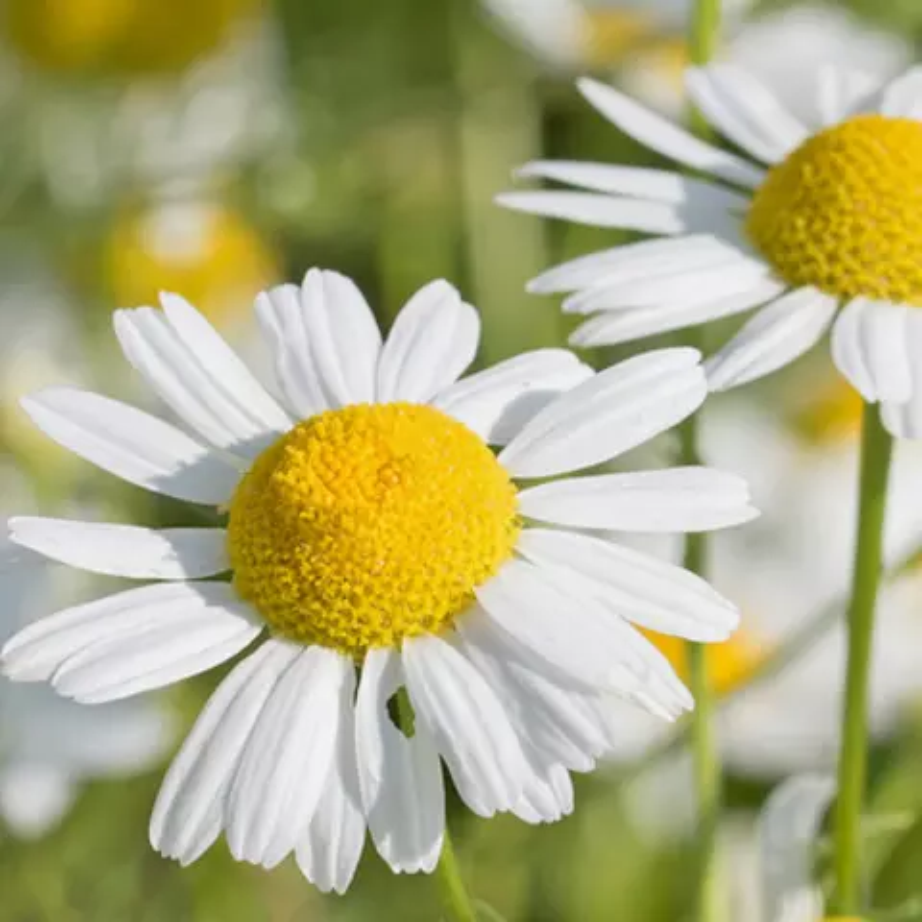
Can you tell how far the elongated white petal located at 644,502 is from the camera? No need to be exact.
around 10 cm
Tell me if the yellow disc floret located at 371,527 is beyond 5.3 cm from the camera. (yes/no)
yes
Depth of the green stem located at 861,657 from the viewer? No need to be exact.
around 11 cm
How much distance lies between the yellow disc floret located at 371,527 and the elongated white petal located at 644,502, point to point? No need to be exact.
around 1 cm
How much distance lies between pixel 853,260 and pixel 563,550, point to point? No need to be exact.
around 2 cm
Depth estimate for pixel 563,550, please. No need to be exact.
around 10 cm
depth from camera for pixel 853,260
No need to be exact.
around 11 cm
